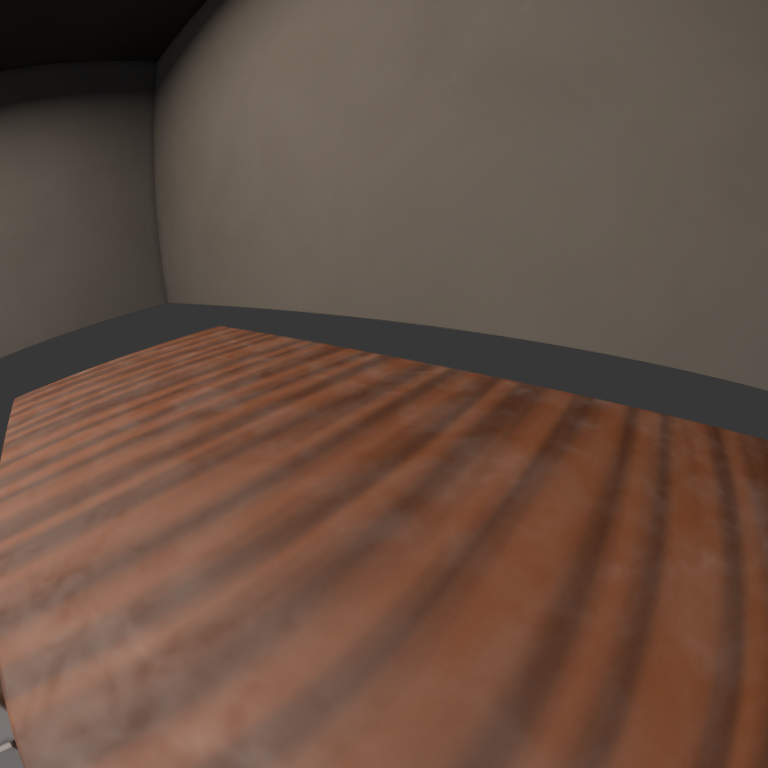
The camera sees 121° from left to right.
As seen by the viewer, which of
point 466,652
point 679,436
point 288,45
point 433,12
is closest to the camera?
point 466,652

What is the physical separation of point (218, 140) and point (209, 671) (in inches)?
54.56

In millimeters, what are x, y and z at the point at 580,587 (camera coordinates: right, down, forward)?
(96, 99, 141)

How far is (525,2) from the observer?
13.72 inches

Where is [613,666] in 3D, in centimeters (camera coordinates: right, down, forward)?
(9.5, 11.7, 9.8)

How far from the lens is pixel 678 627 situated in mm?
102

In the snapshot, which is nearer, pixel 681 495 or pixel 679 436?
pixel 681 495

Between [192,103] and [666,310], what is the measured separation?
1.670 metres

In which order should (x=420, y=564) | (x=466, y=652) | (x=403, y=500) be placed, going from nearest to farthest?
(x=466, y=652) < (x=420, y=564) < (x=403, y=500)

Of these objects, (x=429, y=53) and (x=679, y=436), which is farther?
(x=429, y=53)

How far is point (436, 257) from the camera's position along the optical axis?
0.669 metres

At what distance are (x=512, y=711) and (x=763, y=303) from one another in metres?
0.619

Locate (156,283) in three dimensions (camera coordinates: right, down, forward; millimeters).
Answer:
(-1163, -514, 1567)

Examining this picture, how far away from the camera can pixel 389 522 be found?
20.1 centimetres

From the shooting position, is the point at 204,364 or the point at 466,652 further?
the point at 204,364

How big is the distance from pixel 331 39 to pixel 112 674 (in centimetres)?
108.5

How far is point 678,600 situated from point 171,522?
29.5cm

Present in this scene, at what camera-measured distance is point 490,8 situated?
38.8cm

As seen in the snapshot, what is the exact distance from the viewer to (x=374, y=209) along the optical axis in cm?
71.5

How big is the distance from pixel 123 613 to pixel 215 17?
1735 millimetres

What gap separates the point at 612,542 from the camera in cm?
16.3

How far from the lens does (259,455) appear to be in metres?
0.273

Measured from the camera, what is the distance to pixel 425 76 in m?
0.526
